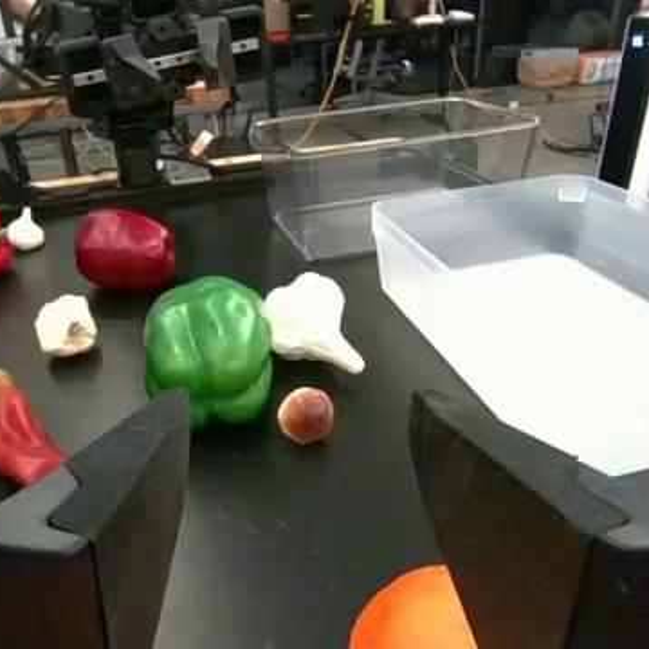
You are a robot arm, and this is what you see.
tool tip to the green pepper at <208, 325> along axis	8 in.
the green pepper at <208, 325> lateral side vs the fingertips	Left.
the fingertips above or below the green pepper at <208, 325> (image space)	Below.
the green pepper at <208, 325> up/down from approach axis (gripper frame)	Down by 2 in.
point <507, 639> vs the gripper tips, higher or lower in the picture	Lower.
